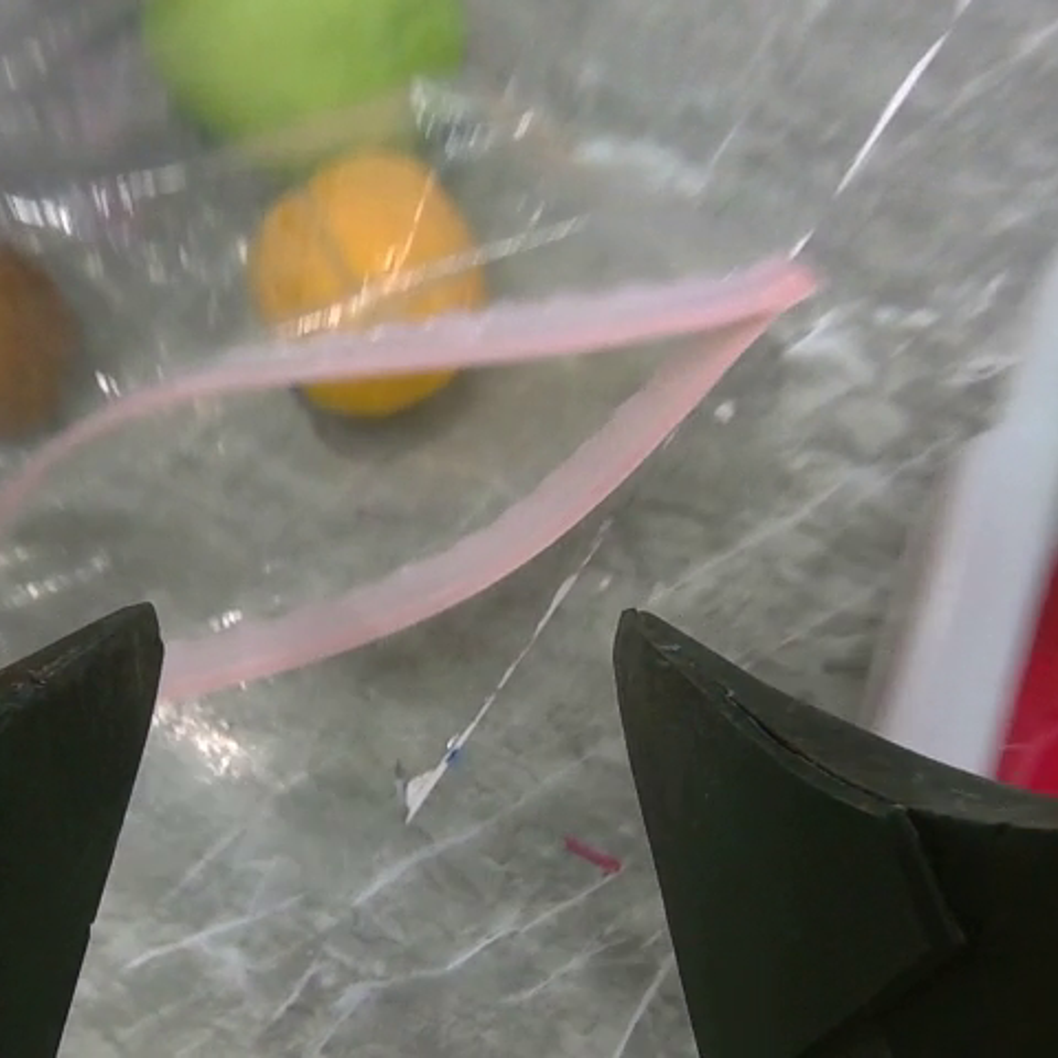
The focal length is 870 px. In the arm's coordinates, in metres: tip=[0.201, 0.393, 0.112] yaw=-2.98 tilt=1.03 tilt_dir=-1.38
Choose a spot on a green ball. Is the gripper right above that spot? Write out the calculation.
Green ball: pixel (252, 67)
Going straight down, the gripper lands at: (415, 643)
Offset right in the image: about -0.037 m
Offset up in the image: about 0.140 m
Image right, in the arm's axes = (cos(yaw), sin(yaw)) = (cos(-2.98), sin(-2.98)) = (-0.987, -0.161)
Image up, in the arm's axes = (-sin(yaw), cos(yaw)) = (0.161, -0.987)
Move = offset right * image right + offset up * image up = -0.037 * (-0.987, -0.161) + 0.140 * (0.161, -0.987) = (0.059, -0.132) m
Goal = tip + move = (0.201, 0.393) + (0.059, -0.132) = (0.260, 0.261) m
Distance to move = sqrt(0.059^2 + (-0.132)^2) = 0.145 m
Lined up (within 0.02 m)? 0.145 >= 0.02, so no
